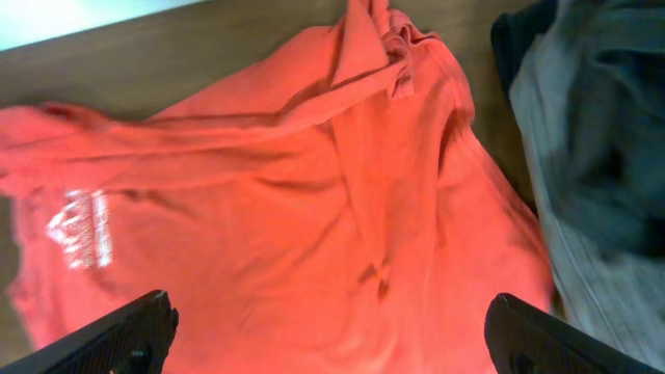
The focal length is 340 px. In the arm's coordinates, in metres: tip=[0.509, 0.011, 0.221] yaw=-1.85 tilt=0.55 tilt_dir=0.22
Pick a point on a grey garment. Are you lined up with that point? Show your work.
Grey garment: pixel (610, 281)
Where the gripper would land: (400, 234)
Error right in the picture ≈ 0.133 m
Error up in the picture ≈ -0.017 m
Picture right, in the arm's axes = (cos(yaw), sin(yaw)) = (cos(-1.85), sin(-1.85)) = (-0.276, -0.961)
Picture up, in the arm's axes = (-sin(yaw), cos(yaw)) = (0.961, -0.276)
Move = error right × picture right + error up × picture up = 0.133 × (-0.276, -0.961) + (-0.017) × (0.961, -0.276) = (-0.053, -0.123) m
Target = tip + move = (0.509, 0.011) + (-0.053, -0.123) = (0.456, -0.112) m
Length of the move = √((-0.053)² + (-0.123)²) = 0.134 m
Lined up (within 0.02 m)? 0.134 ≥ 0.02, so no
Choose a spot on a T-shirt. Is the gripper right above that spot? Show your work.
T-shirt: pixel (303, 202)
Where the gripper would land: (400, 234)
Error right in the picture ≈ -0.096 m
Error up in the picture ≈ 0.031 m
Picture right, in the arm's axes = (cos(yaw), sin(yaw)) = (cos(-1.85), sin(-1.85)) = (-0.276, -0.961)
Picture up, in the arm's axes = (-sin(yaw), cos(yaw)) = (0.961, -0.276)
Move = error right × picture right + error up × picture up = -0.096 × (-0.276, -0.961) + 0.031 × (0.961, -0.276) = (0.056, 0.084) m
Target = tip + move = (0.509, 0.011) + (0.056, 0.084) = (0.565, 0.095) m
Length of the move = √(0.056² + 0.084²) = 0.101 m
Lined up (within 0.02 m)? 0.101 ≥ 0.02, so no
